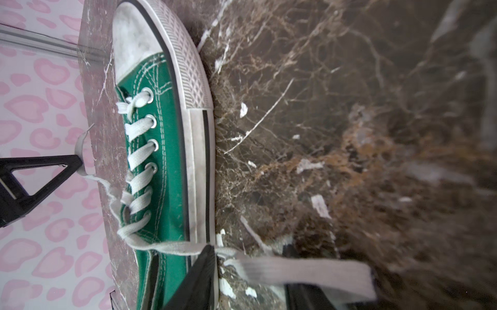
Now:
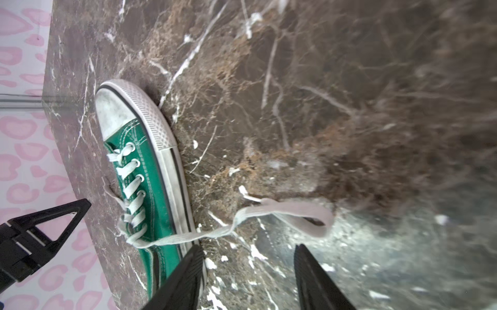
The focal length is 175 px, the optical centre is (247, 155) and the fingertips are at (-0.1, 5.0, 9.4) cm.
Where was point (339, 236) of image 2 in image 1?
out of view
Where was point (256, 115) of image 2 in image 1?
[405, 57]
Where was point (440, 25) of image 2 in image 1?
out of view
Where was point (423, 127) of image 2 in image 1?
out of view
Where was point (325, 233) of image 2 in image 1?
out of view
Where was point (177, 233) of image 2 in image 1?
[189, 240]
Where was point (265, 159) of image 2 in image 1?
[400, 157]
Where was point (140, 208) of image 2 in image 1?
[145, 188]
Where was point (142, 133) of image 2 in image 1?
[167, 77]
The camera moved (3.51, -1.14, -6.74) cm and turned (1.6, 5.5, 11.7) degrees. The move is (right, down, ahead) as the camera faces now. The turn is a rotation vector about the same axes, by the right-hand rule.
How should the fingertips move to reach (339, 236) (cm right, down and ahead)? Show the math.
In image 1: out of view, so can't triangulate
Depth ≈ 11.7 cm
Right of the camera ≈ 6.2 cm
Down from the camera ≈ 5.1 cm
From the fingertips = (right, down, depth) - fingertips = (6.2, 5.1, 11.7) - (-0.1, 5.0, 9.4) = (6.3, 0.1, 2.3) cm
Would closing now pinch that exact spot? no
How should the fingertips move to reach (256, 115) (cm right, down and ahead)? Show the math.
In image 1: (405, 57)
Lens distortion: small
With the camera's turn undone = (405, 57) rotated by (-1.6, -5.5, -11.7) degrees = (355, 44)
Parallax in x = 355 - 256 = 99 px
Pixels from centre = 355 - 247 = 108 px
Depth = (focal length * move right - pixels from centre * move ahead) / parallax = (175 * 3.51 - 108 * (-6.74)) / 99 = (614.25 - (-727.92)) / 99 = 1342.17 / 99 = 13.6 cm
Right of the camera ≈ 0.7 cm
Down from the camera ≈ -2.9 cm
From the fingertips = (right, down, depth) - fingertips = (0.7, -2.9, 13.6) - (-0.1, 5.0, 9.4) = (0.8, -7.9, 4.2) cm
Would closing now pinch that exact spot? no
